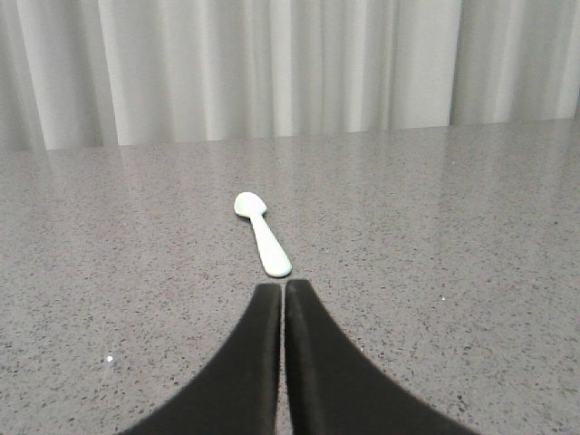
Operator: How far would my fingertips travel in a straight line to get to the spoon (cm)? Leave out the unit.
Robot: 34.0
